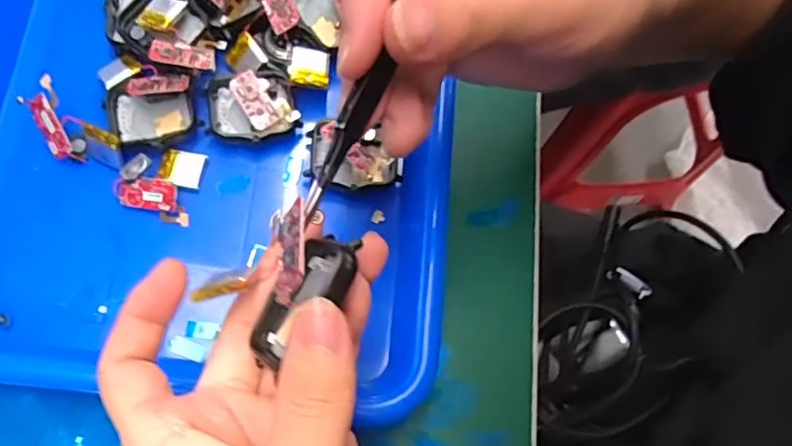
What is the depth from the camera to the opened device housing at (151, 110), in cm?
28.7
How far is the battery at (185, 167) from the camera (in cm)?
28.5
